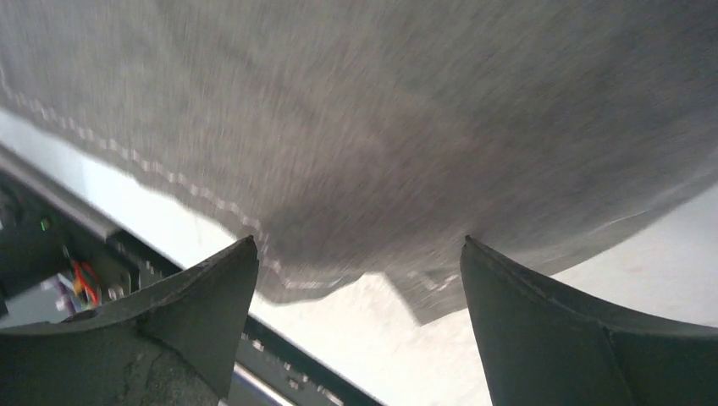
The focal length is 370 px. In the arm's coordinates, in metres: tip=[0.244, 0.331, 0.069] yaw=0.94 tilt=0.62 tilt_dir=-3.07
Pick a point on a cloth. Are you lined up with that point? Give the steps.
Cloth: at (370, 128)
Spot straight below the gripper: (403, 194)
Error right in the picture ~ -0.020 m
Error up in the picture ~ 0.034 m
Picture right, in the arm's axes = (cos(yaw), sin(yaw)) = (cos(0.94), sin(0.94)) = (0.590, 0.808)
Picture up, in the arm's axes = (-sin(yaw), cos(yaw)) = (-0.808, 0.590)
Move = error right * picture right + error up * picture up = -0.020 * (0.590, 0.808) + 0.034 * (-0.808, 0.590) = (-0.039, 0.004) m
New position = tip + move = (0.244, 0.331) + (-0.039, 0.004) = (0.205, 0.335) m
Distance to move = sqrt((-0.039)**2 + 0.004**2) = 0.039 m
Lined up (within 0.02 m)? 0.039 >= 0.02, so no
